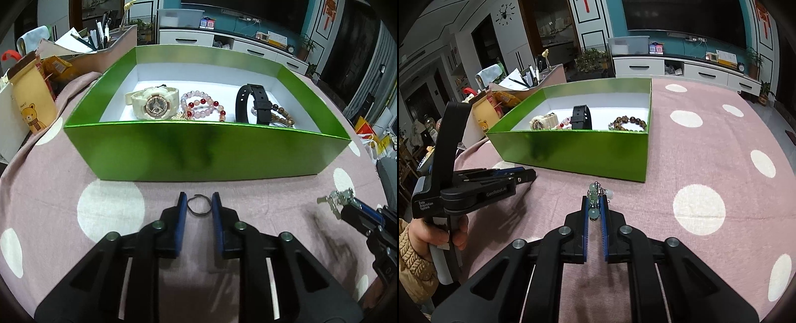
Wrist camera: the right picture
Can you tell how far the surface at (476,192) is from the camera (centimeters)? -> The depth is 10.0 cm.
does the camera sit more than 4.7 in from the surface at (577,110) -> yes
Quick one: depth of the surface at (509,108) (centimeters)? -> It's 47.9 cm away.
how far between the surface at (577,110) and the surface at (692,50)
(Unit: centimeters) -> That's roughly 210.2 cm.
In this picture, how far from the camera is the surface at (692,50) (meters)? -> Around 1.256 m.
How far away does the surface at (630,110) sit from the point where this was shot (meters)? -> It's about 0.314 m away.
